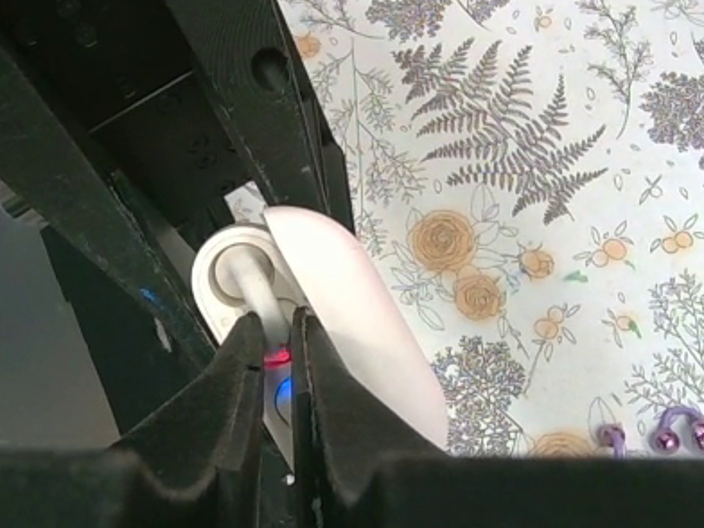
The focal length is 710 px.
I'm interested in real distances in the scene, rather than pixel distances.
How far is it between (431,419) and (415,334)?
29.2 centimetres

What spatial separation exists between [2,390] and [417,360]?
0.439m

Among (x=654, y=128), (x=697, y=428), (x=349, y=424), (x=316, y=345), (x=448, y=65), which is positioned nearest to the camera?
(x=349, y=424)

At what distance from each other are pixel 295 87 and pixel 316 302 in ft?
0.158

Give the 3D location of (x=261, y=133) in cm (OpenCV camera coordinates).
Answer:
(-2.0, -2.8, 15.1)

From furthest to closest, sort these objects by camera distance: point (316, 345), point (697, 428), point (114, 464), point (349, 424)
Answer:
point (697, 428) > point (316, 345) > point (349, 424) > point (114, 464)

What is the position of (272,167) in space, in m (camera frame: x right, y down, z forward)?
(-0.018, -0.021, 0.153)

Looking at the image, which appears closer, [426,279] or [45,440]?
[426,279]

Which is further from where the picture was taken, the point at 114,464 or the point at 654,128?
the point at 654,128

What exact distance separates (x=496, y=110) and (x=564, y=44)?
0.199ft

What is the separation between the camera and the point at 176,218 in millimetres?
207

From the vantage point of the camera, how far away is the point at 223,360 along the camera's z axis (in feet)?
0.373

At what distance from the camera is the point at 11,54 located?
0.131m

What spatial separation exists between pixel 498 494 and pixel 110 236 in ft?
0.432

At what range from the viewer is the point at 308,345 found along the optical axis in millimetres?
124

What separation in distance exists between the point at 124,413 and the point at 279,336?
0.354 metres

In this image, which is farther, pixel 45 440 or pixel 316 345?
pixel 45 440

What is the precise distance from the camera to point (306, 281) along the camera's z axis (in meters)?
0.138

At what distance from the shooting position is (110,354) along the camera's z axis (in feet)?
1.560

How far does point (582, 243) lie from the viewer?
0.428 metres

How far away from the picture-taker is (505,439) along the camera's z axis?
412mm

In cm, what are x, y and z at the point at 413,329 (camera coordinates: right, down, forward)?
(3.7, 4.0, 43.7)

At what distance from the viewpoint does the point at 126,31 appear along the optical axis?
0.504ft
